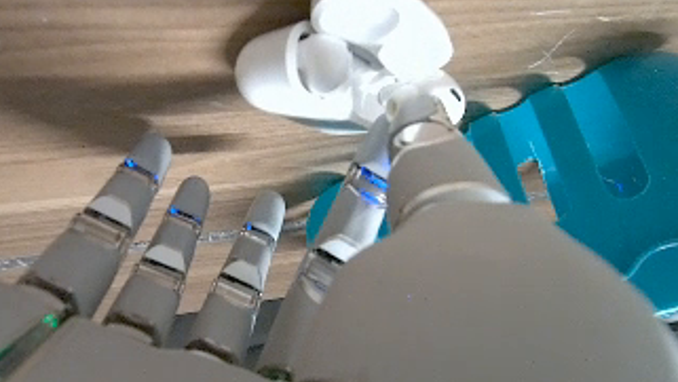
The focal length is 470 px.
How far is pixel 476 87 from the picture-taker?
0.761 feet

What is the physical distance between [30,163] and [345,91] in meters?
0.13

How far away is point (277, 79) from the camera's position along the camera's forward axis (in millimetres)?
140

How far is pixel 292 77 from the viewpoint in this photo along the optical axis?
0.14 metres

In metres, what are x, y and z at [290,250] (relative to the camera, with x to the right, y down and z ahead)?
(-0.042, 0.046, 0.389)

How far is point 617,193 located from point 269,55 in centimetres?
15.0

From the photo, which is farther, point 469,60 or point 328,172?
point 328,172

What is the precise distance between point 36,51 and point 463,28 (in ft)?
0.47

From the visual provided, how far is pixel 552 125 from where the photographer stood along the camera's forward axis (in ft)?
0.76

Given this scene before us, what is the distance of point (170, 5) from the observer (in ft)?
0.43

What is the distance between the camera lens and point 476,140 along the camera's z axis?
24.7 centimetres

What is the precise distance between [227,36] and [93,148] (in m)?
0.08

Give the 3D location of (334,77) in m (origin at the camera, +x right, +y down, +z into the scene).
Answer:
(-0.003, -0.029, 0.137)

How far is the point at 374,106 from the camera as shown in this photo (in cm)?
14.7

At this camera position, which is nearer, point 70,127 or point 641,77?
point 70,127

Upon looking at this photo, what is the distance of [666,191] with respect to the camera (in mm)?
203

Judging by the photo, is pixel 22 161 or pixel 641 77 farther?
pixel 641 77
